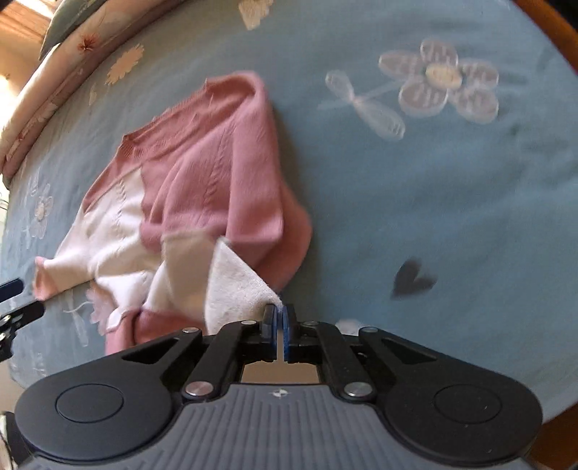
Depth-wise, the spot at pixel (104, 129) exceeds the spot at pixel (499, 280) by 26.4 centimetres.
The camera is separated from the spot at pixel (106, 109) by 48.4 centimetres.
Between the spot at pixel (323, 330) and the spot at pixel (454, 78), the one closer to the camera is the spot at pixel (323, 330).
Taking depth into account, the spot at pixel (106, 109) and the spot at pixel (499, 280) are 78.9 centimetres apart.
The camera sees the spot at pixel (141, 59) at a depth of 47.6 centimetres.
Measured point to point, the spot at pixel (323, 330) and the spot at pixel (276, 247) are 15.9 centimetres apart.
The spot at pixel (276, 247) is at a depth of 25.0 centimetres.
